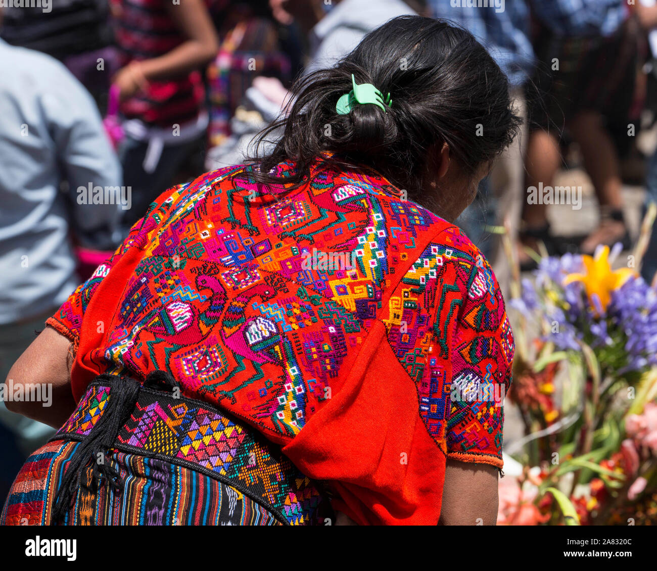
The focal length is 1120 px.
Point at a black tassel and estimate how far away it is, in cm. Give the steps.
Position in the image: (98, 444)
Endpoints: (54, 523), (132, 378)
Span in pixels = sqrt((132 - 54)^2 + (523 - 378)^2) = 165 px
Actual span ≈ 18.2 cm
Distance = focal length * actual span / span in pixels = 1120 * 18.2 / 165 = 123.5 cm
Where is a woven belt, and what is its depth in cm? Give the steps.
Position in the image: (188, 446)
Endpoints: (78, 405), (326, 499)
Span in pixels = sqrt((326 - 78)^2 + (499 - 405)^2) = 265 px
Actual span ≈ 29.5 cm
Distance = focal length * actual span / span in pixels = 1120 * 29.5 / 265 = 124.7 cm
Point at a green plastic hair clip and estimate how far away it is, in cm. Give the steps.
Position in the image: (362, 98)
Endpoints: (337, 100), (389, 94)
Span in pixels = sqrt((389 - 337)^2 + (100 - 94)^2) = 52 px
Actual span ≈ 6.3 cm
Distance = focal length * actual span / span in pixels = 1120 * 6.3 / 52 = 135.7 cm
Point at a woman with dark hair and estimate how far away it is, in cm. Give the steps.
Position in the image: (298, 320)
Endpoints: (97, 521), (507, 87)
Span in pixels = sqrt((507 - 97)^2 + (521 - 87)^2) = 597 px
Actual span ≈ 67.2 cm
Distance = focal length * actual span / span in pixels = 1120 * 67.2 / 597 = 126.1 cm
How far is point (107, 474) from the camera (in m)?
1.227
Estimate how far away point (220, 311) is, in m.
1.262
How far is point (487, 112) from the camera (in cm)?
138.3
